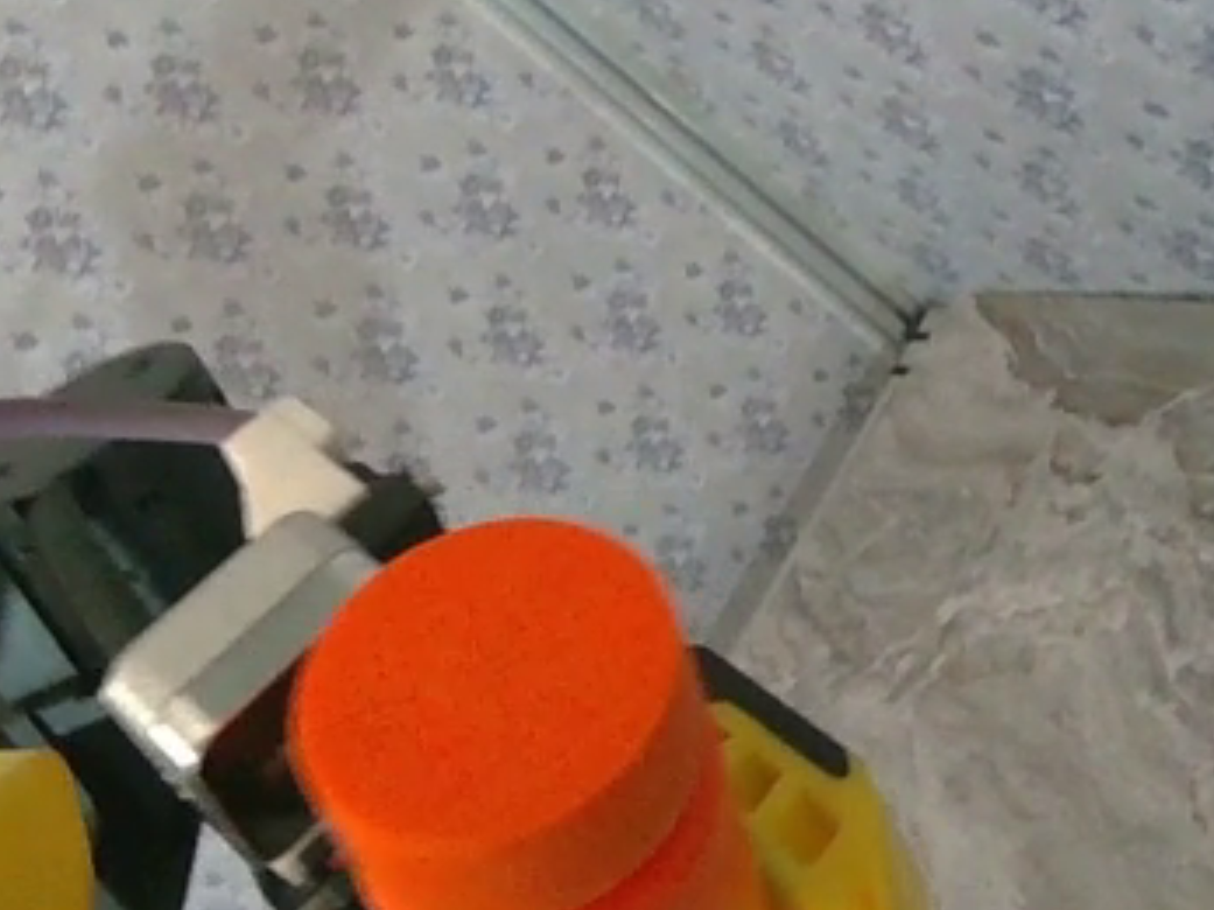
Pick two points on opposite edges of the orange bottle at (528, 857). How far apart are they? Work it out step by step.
Physical size ≈ 4.9 cm
Edge pixels: (373, 909), (728, 791)
Size in the image = sqrt((728 - 373)^2 + (909 - 791)^2) = 374 px
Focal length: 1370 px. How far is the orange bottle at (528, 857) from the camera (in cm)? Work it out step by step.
Distance = focal length * physical size / size in the image = 1370 * 4.9 / 374 = 17.9 cm
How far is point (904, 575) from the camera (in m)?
0.81
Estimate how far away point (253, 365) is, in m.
0.84
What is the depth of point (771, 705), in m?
0.24
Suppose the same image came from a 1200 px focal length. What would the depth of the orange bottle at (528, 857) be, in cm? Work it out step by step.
Distance = focal length * physical size / size in the image = 1200 * 4.9 / 374 = 15.7 cm
